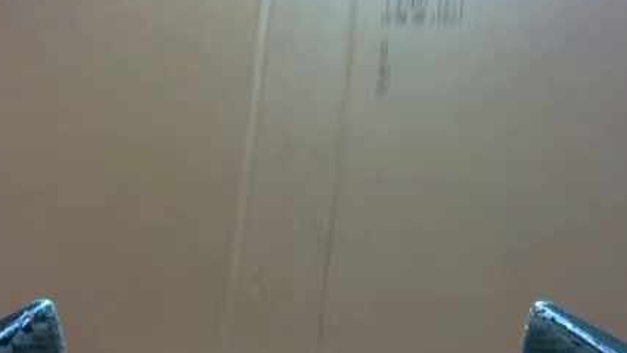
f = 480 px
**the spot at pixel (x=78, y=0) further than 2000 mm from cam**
No

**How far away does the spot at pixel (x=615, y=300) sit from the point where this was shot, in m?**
0.573 m

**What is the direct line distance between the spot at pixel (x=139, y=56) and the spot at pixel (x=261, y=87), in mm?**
239 mm

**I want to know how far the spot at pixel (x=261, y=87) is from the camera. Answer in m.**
0.719 m

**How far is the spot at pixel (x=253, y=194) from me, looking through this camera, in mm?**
708 mm

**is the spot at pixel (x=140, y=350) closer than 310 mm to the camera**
No

